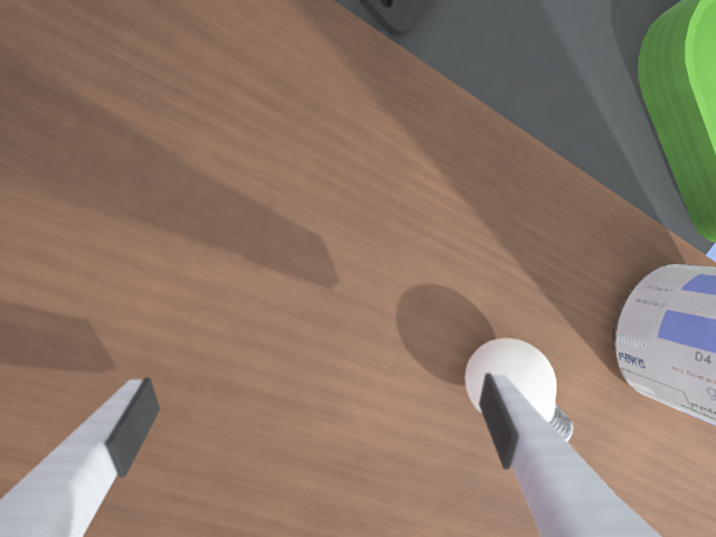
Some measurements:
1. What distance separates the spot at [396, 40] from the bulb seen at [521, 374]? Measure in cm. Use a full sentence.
A straight line from the spot at [396, 40] to the bulb seen at [521, 374] would be 10.5 centimetres long.
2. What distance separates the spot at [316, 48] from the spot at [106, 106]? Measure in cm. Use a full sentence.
A straight line from the spot at [316, 48] to the spot at [106, 106] would be 5.7 centimetres long.
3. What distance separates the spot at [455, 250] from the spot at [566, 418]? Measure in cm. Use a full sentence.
A straight line from the spot at [455, 250] to the spot at [566, 418] would be 6.6 centimetres long.
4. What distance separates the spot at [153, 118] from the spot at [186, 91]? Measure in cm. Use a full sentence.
A straight line from the spot at [153, 118] to the spot at [186, 91] would be 1.1 centimetres long.
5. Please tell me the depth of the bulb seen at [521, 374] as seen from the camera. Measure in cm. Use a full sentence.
The distance from the camera to the bulb seen at [521, 374] is 11.5 centimetres.
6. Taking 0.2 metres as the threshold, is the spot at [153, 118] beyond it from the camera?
No.
